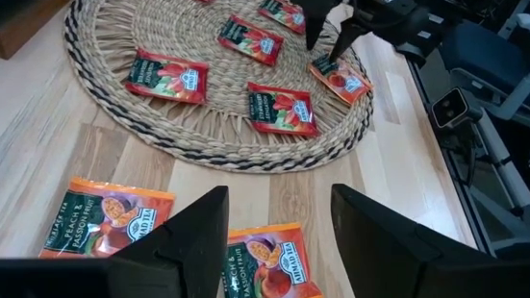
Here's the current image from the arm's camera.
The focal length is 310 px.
From this photo, how wide is the red square strawberry tea sachet at pixel (167, 77)? Measure in centimetres. Leave out the unit.
7.2

What is the distance between the orange tea sachet at pixel (110, 213) and the red square strawberry tea sachet at pixel (167, 77), measured point to point? Measure in centimetres. Leave out the unit.
14.3

Determine whether the red-orange tea sachet at pixel (336, 74) or the orange tea sachet at pixel (110, 213) is closer to the camera.
orange tea sachet

how far away is the red square strawberry tea sachet at pixel (167, 77) from the camera in this shot
Measure in centimetres. Leave out the unit.
30.6

